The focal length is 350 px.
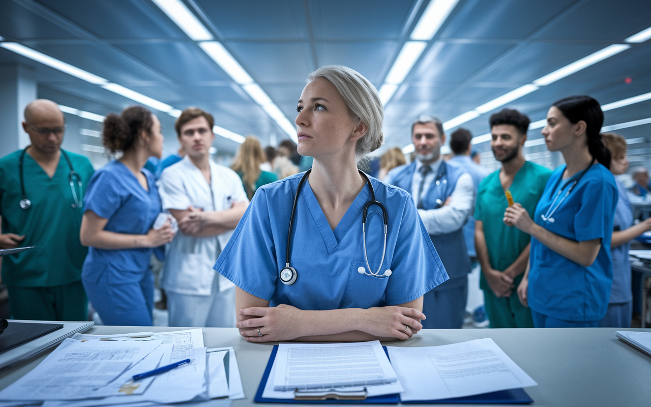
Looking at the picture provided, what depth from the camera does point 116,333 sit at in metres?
1.03

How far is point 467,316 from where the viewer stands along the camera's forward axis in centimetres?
341

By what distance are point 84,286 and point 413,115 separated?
677 centimetres

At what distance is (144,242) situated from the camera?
181 centimetres

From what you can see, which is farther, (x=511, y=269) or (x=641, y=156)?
(x=641, y=156)

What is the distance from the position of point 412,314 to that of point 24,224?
225 cm

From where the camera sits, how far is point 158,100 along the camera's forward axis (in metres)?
5.99

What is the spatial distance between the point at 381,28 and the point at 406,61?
3.35 ft

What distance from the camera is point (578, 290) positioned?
1.64 metres

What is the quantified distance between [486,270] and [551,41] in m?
2.61

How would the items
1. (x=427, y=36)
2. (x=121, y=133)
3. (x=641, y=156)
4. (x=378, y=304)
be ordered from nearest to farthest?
1. (x=378, y=304)
2. (x=121, y=133)
3. (x=427, y=36)
4. (x=641, y=156)

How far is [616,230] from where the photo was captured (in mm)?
2238

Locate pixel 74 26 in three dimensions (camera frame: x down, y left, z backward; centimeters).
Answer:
(-158, 223, -309)

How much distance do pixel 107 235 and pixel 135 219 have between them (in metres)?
0.15

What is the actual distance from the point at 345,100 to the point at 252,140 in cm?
198

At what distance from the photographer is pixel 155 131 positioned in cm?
198

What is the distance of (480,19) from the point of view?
2891mm

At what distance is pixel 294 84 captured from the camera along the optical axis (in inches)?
200

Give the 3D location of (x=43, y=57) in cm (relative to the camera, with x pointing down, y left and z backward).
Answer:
(-169, 325, -401)

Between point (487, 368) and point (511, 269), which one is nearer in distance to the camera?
point (487, 368)

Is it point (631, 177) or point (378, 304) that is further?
point (631, 177)

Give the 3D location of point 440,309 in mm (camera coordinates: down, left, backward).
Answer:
(659, -716, -2166)

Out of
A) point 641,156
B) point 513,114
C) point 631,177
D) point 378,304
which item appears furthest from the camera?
point 641,156
